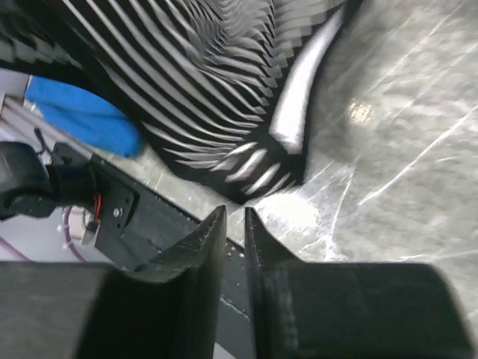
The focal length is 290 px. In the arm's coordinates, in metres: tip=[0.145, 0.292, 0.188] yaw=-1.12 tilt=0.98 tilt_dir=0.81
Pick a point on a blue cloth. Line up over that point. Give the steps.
Blue cloth: pixel (69, 108)
Going straight down, the gripper lands at: (321, 197)
Gap right in the image ≈ -0.368 m
Gap up in the image ≈ 0.129 m
Image right, in the arm's axes = (cos(yaw), sin(yaw)) = (cos(-1.12), sin(-1.12)) = (0.436, -0.900)
Image up, in the arm's axes = (-sin(yaw), cos(yaw)) = (0.900, 0.436)
Move = gap right × image right + gap up × image up = -0.368 × (0.436, -0.900) + 0.129 × (0.900, 0.436) = (-0.044, 0.387) m
New position = tip + move = (0.145, 0.292) + (-0.044, 0.387) = (0.101, 0.679) m
Length of the move = √((-0.044)² + 0.387²) = 0.389 m
Lined up before moving (within 0.02 m)? 0.389 ≥ 0.02, so no
